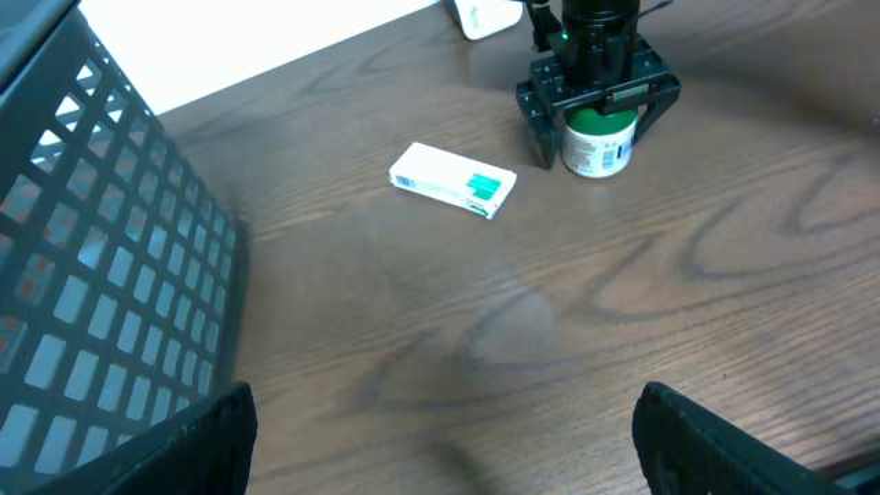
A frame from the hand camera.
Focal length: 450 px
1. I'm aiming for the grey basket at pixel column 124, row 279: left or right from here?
The grey basket at pixel column 124, row 279? left.
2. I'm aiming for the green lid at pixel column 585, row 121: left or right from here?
The green lid at pixel column 585, row 121? right.
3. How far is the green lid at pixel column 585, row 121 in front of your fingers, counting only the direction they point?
The green lid at pixel column 585, row 121 is 0.338 meters ahead.
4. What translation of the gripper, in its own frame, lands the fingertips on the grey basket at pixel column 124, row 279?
The gripper should go 0.209 meters left, 0.074 meters down and 0.179 meters forward.
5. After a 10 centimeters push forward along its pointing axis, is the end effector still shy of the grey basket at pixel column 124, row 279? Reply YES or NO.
YES.
